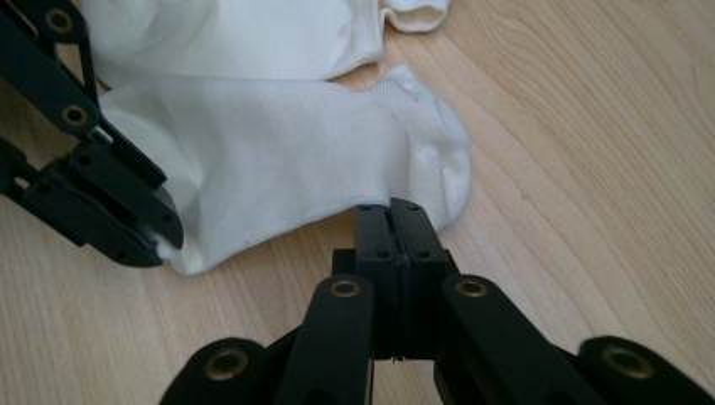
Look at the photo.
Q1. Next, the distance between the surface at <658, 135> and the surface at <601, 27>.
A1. 0.062 metres

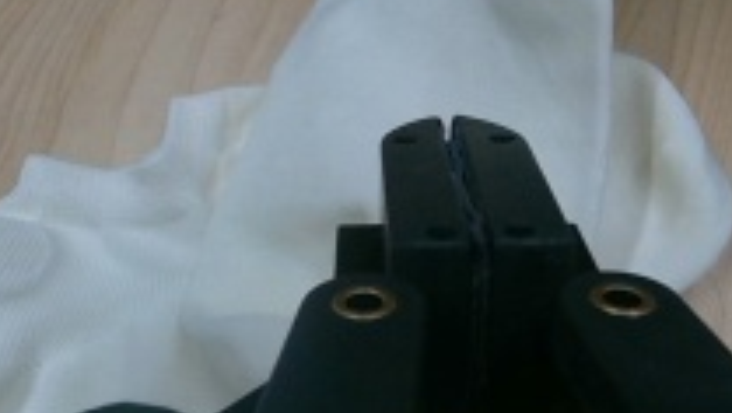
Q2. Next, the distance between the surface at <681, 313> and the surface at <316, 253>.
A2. 0.091 metres

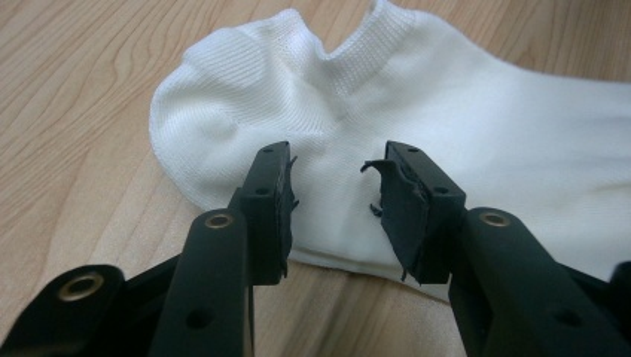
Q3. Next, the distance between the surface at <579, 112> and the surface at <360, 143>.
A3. 0.078 metres

